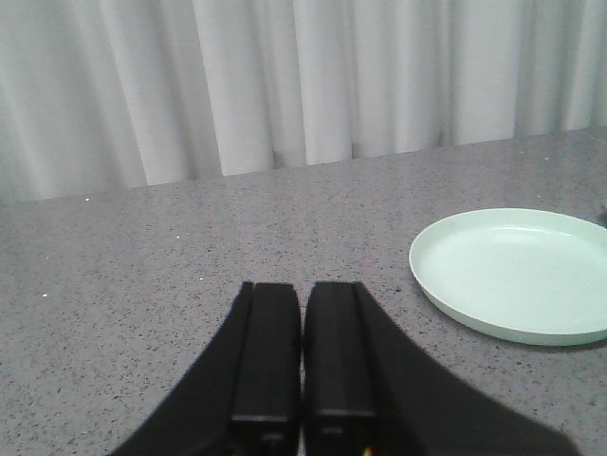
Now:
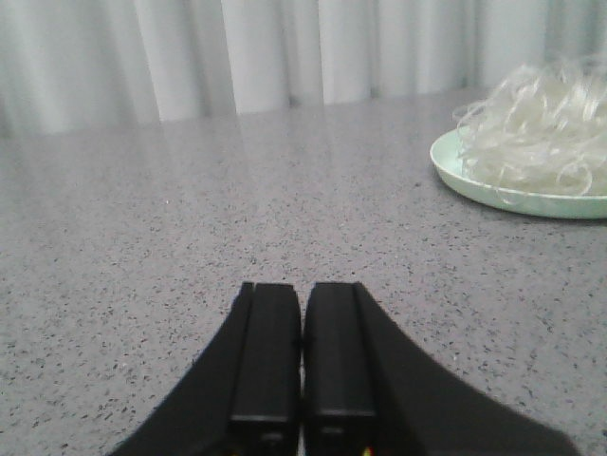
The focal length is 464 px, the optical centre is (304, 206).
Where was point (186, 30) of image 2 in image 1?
[171, 101]
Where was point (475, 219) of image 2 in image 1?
[453, 340]
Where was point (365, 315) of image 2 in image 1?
on the gripper
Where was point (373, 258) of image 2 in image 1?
hidden
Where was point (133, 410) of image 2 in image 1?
out of view
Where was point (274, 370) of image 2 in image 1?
on the gripper
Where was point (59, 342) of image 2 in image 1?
out of view
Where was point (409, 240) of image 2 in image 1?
hidden
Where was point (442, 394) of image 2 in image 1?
on the gripper
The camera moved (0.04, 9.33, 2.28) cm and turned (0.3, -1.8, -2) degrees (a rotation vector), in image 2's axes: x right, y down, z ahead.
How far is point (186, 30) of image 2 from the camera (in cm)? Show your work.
Match in image 1: (171, 101)
Lens distortion: small
Corrected for the turn = (171, 101) rotated by (-0.3, 1.8, 2) degrees = (190, 100)
Shift in y = 100 - 30 = 70 px
Pixels from centre = 100 - 206 = -106 px
Depth = (focal length · move down - pixels from centre · move ahead) / shift = (464 · 9.33 - (-106) · 2.28) / 70 = (4329.12 - (-241.68)) / 70 = 4570.8 / 70 = 65.3 cm
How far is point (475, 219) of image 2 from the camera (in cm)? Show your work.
Match in image 1: (453, 340)
Lens distortion: small
Corrected for the turn = (453, 340) rotated by (-0.3, 1.8, 2) degrees = (465, 350)
Shift in y = 350 - 219 = 131 px
Pixels from centre = 350 - 206 = 144 px
Depth = (focal length · move down - pixels from centre · move ahead) / shift = (464 · 9.33 - 144 · 2.28) / 131 = (4329.12 - 328.32) / 131 = 4000.8 / 131 = 30.5 cm
